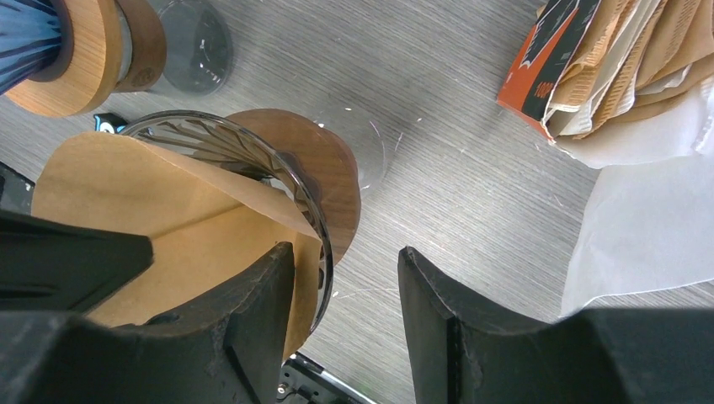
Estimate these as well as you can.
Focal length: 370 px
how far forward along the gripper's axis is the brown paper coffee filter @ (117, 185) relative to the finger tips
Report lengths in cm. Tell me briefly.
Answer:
The brown paper coffee filter @ (117, 185): 1.1 cm.
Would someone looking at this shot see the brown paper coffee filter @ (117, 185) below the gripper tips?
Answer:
No.
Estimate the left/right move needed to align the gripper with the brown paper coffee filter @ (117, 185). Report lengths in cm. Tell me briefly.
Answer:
Roughly 8.5 cm to the left.
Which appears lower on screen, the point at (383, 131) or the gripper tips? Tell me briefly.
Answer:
The gripper tips are lower in the image.
